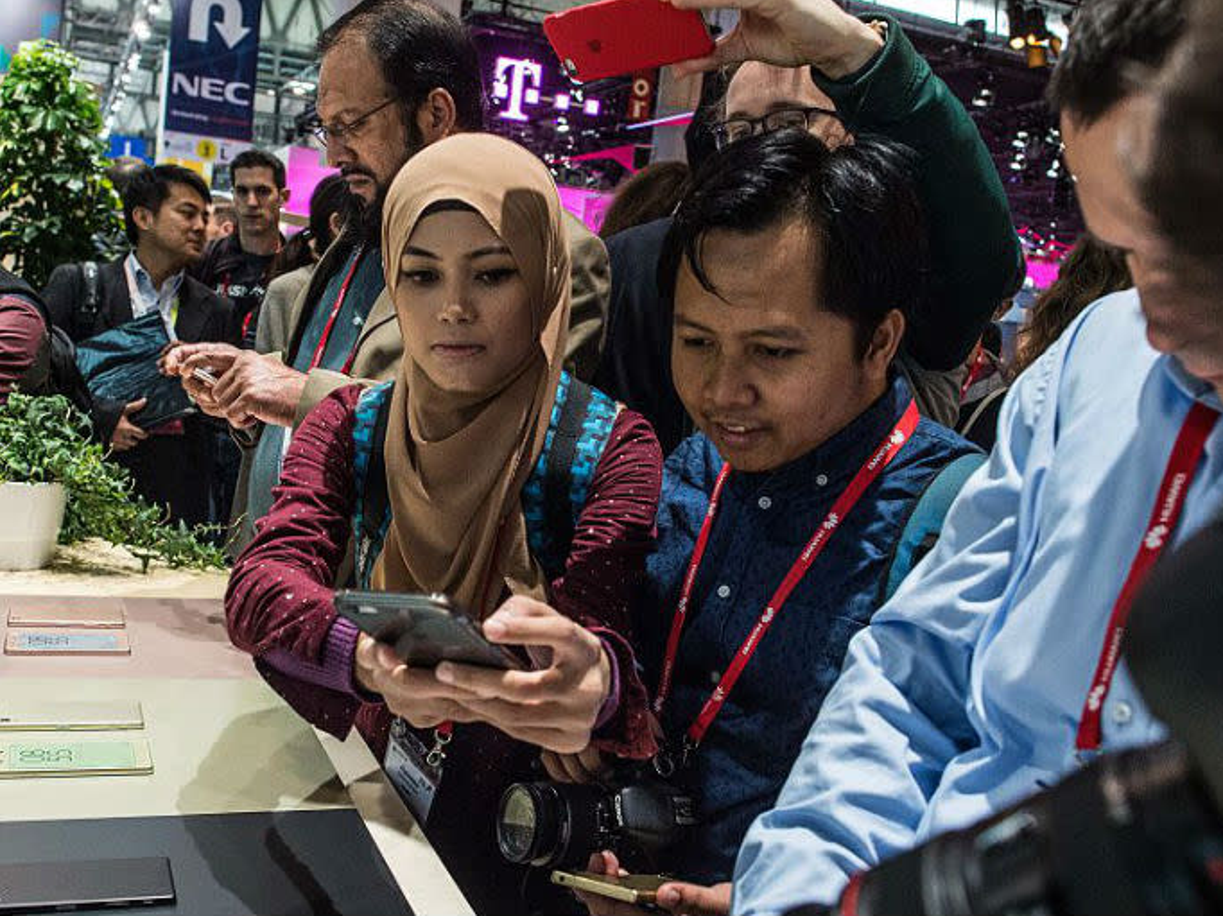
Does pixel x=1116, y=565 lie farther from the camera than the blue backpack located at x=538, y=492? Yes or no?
no
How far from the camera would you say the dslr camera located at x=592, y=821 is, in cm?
159.3 centimeters
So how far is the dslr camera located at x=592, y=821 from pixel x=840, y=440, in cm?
40.4 centimeters
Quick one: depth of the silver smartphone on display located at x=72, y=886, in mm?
1454 millimeters
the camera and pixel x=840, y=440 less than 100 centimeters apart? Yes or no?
no
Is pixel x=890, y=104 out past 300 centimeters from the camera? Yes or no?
no
